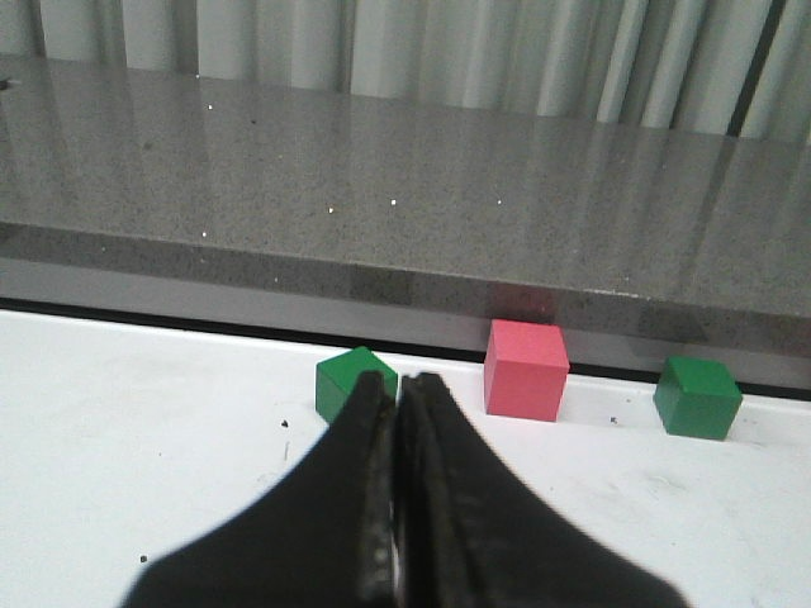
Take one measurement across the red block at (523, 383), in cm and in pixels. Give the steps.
Real span ~ 8.2 cm
Edge pixels: (520, 417), (531, 323)
Apparent span = sqrt((531 - 520)**2 + (417 - 323)**2) = 95 px
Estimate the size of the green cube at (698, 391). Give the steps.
Real span ~ 6.5 cm
Edge pixels: (692, 435), (703, 360)
Apparent span = sqrt((703 - 692)**2 + (435 - 360)**2) = 76 px
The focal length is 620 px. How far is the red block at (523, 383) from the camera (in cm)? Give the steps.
Depth = focal length * real span / apparent span = 620 * 8.2 / 95 = 53.5 cm
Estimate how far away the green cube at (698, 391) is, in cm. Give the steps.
Depth = focal length * real span / apparent span = 620 * 6.5 / 76 = 53.0 cm
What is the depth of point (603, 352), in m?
0.581
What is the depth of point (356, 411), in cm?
10.0
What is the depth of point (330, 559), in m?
0.058
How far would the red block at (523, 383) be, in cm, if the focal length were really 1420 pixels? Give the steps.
Depth = focal length * real span / apparent span = 1420 * 8.2 / 95 = 122.6 cm
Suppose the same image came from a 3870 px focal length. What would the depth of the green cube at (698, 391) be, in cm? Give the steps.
Depth = focal length * real span / apparent span = 3870 * 6.5 / 76 = 331.0 cm
